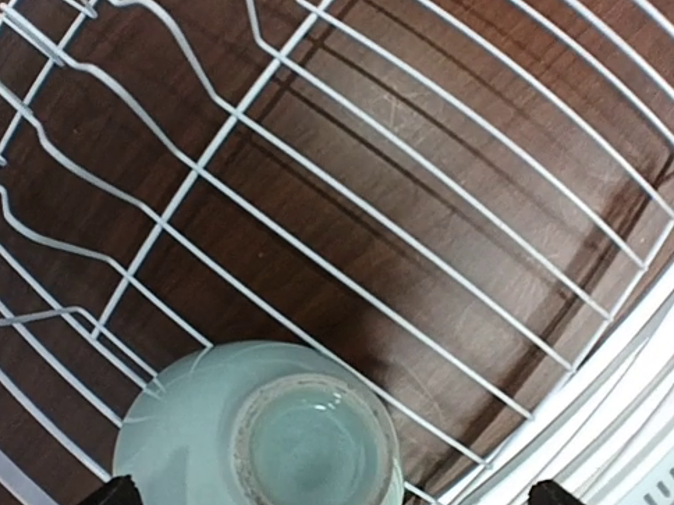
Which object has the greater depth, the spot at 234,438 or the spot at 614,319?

The spot at 614,319.

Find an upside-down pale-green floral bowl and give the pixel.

262,472

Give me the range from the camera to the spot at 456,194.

21.5 centimetres.

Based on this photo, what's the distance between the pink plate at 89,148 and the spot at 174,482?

Pink plate not visible.

